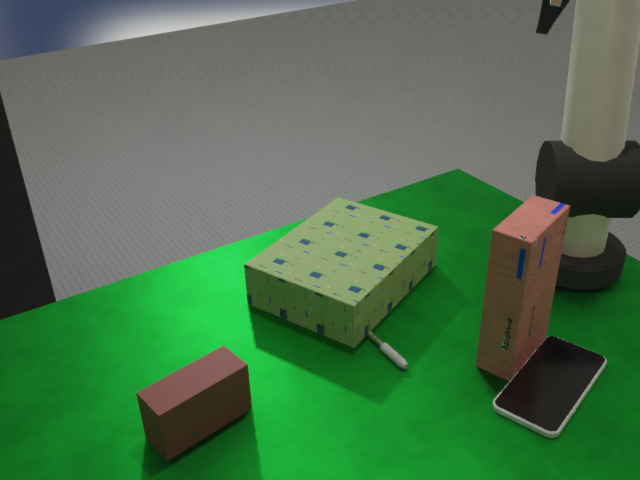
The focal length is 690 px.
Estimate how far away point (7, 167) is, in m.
1.510
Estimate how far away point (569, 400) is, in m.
0.719
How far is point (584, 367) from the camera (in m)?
0.761
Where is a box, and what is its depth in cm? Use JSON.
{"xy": [342, 269], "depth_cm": 84.2}
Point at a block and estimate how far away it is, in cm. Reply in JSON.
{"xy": [195, 401], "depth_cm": 66.7}
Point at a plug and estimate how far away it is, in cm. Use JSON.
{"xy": [389, 351], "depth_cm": 78.9}
